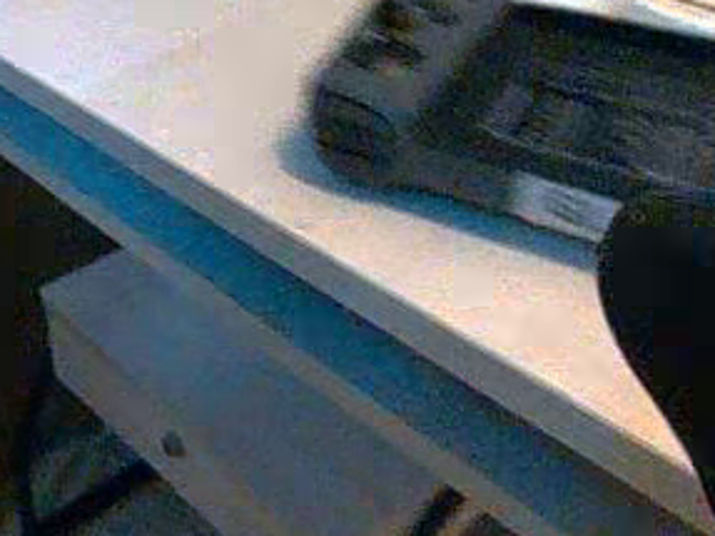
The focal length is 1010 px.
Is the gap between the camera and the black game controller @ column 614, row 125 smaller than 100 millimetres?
no
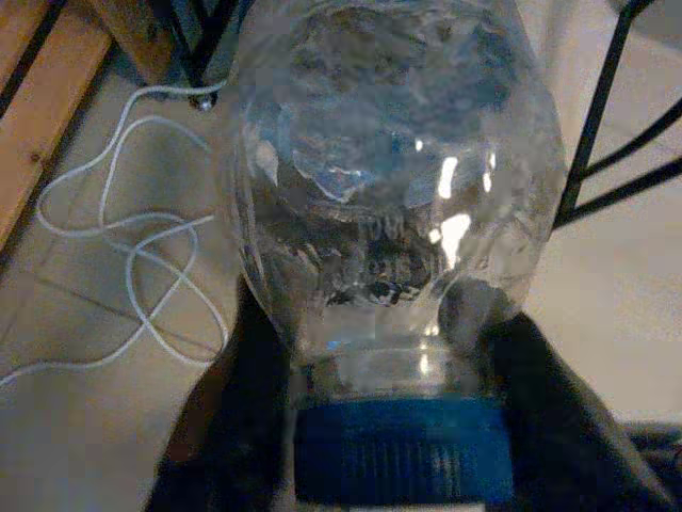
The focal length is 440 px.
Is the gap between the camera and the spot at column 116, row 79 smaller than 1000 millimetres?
yes
